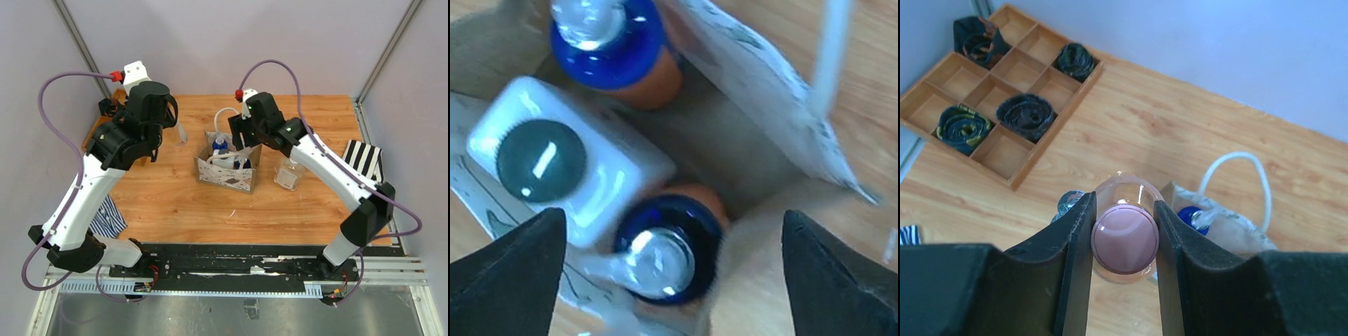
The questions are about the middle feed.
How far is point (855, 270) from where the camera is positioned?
3.79 inches

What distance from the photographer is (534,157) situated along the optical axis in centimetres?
21.3

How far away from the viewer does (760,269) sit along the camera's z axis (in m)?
0.382

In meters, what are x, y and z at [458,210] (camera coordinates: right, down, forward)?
(-0.166, 0.033, 0.406)

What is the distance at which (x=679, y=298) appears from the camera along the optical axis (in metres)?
0.237

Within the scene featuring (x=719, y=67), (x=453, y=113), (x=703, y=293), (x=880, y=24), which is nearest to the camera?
(x=703, y=293)

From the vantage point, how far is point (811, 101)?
0.738 feet

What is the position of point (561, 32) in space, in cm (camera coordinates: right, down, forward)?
(-4.9, -5.9, 22.4)

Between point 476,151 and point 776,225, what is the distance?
0.457 feet

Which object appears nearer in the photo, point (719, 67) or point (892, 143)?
point (719, 67)

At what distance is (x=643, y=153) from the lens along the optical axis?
277mm

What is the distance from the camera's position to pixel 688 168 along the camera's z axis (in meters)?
0.382

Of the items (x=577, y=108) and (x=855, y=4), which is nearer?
(x=577, y=108)

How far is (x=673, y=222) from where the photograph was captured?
0.245 meters

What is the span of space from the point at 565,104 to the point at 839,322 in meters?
0.169

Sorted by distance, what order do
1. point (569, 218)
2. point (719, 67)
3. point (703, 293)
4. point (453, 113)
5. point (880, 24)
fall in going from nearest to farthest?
point (569, 218) → point (703, 293) → point (453, 113) → point (719, 67) → point (880, 24)

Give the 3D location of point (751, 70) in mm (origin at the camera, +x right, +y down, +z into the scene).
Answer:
(43, -54, 282)

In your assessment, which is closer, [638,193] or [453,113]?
[638,193]

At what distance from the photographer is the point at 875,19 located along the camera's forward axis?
0.368 m

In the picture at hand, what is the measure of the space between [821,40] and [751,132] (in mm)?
85

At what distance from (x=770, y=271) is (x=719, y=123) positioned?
0.116 m

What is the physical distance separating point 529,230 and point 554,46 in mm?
147

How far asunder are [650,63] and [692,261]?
0.320ft
